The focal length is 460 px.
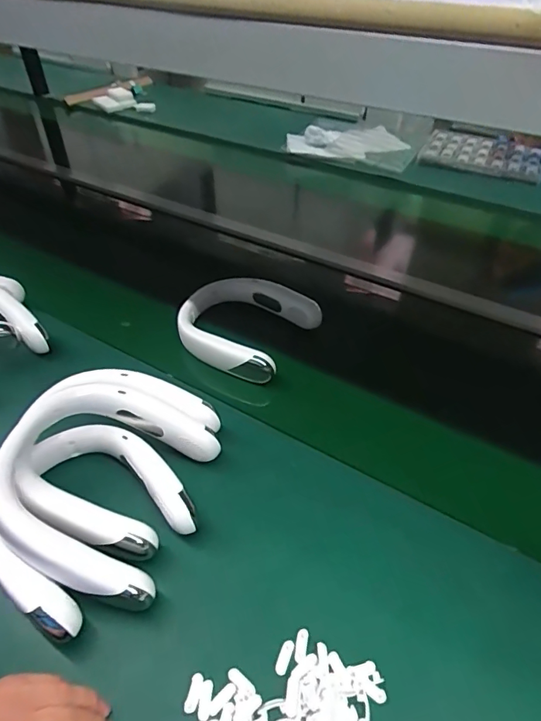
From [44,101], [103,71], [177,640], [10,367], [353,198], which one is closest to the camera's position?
[177,640]

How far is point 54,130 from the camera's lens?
5.584 ft

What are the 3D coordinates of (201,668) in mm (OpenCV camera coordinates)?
(-62, 276, 409)

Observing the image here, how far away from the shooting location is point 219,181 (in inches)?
62.99

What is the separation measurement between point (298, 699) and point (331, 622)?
0.234 ft

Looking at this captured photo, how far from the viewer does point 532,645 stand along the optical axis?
0.425 m

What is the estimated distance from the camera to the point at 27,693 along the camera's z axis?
35.5cm

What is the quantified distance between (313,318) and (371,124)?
3.643ft

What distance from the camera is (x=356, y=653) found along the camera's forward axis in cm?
41.7

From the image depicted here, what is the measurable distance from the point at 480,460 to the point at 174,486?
388 millimetres

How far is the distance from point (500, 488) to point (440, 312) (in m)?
0.928

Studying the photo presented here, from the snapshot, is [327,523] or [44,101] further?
[44,101]

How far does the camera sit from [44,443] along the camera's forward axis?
0.533 meters

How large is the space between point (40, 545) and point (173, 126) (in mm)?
1425

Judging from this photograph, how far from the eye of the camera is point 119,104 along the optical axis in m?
1.532

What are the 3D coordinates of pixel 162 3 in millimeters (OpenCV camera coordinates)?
(-81, -267, 340)

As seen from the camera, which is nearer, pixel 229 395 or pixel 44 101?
pixel 229 395

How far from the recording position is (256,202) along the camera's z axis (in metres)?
1.643

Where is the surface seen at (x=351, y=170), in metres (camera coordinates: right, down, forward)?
(0.227, -0.537, 1.282)

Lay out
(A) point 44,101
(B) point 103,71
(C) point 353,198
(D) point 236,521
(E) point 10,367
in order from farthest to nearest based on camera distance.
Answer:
(B) point 103,71 > (A) point 44,101 > (C) point 353,198 > (E) point 10,367 > (D) point 236,521

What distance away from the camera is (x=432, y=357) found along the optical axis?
147.7 cm

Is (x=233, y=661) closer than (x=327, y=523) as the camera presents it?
Yes

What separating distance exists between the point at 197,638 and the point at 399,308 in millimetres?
1227
